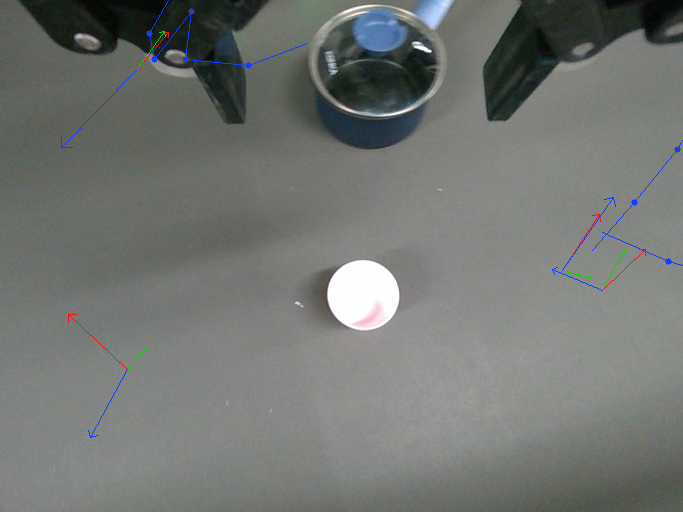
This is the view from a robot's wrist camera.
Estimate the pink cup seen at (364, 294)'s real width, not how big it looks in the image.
Best guess: 7.8 cm.
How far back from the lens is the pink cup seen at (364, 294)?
Somewhere near 44.9 cm.
